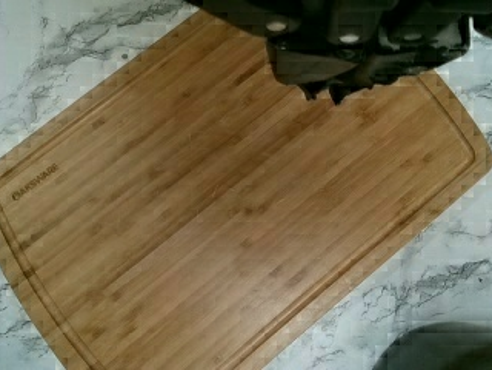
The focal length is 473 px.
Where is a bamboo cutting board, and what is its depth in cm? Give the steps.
Position in the image: (216, 223)
Opposite edges: (132, 60), (321, 314)
Apparent size = √((321 - 132)² + (314 - 60)²) = 317 px
Real size ≈ 29.5 cm
Depth = focal length × real size / apparent size = 473 × 29.5 / 317 = 44.0 cm
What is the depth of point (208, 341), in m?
0.403
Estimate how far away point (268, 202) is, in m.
0.425
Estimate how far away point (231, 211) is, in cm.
42.5
